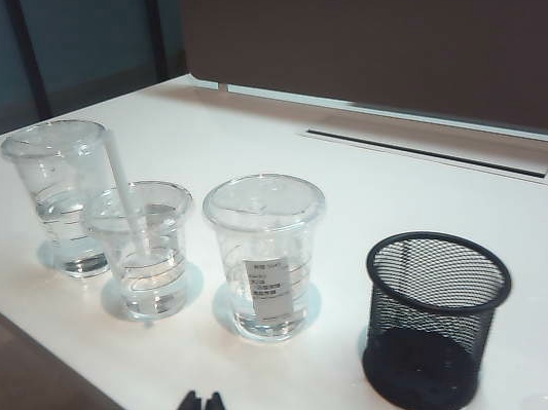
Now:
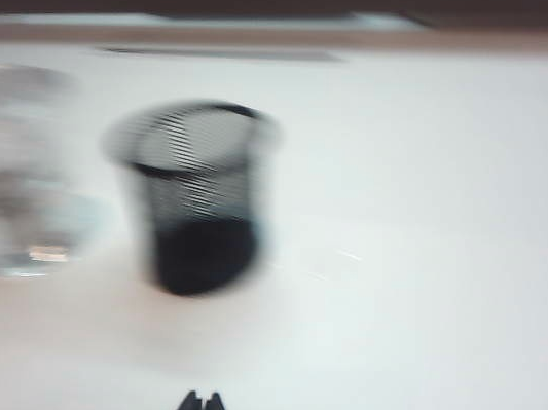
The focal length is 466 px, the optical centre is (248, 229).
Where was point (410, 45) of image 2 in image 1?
out of view
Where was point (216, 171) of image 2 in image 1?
[461, 312]
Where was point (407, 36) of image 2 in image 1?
out of view
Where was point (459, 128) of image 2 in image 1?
out of view
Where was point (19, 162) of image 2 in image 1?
[285, 259]
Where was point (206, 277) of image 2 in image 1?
[417, 391]
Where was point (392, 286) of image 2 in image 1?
out of view
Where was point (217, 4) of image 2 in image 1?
[424, 104]
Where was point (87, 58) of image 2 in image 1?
[299, 138]
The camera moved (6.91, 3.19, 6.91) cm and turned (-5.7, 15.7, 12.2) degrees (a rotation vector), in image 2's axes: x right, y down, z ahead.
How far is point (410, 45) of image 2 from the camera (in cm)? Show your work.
Match in image 1: out of view, so can't triangulate
Estimated depth ≈ 63.2 cm
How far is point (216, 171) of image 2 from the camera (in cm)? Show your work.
Match in image 1: (461, 312)
Lens distortion: small
With the camera's turn undone = (461, 312) rotated by (5.7, -15.7, -12.2) degrees = (327, 230)
Disparity in x = 327 − 216 = 111 px
Pixels from centre = 327 − 248 = 79 px
Depth = (focal length × move right − pixels from centre × move ahead) ÷ disparity = (466 × 6.91 − 79 × 6.91) ÷ 111 = (3220.06 − 545.89) ÷ 111 = 2674.17 ÷ 111 = 24.1 cm
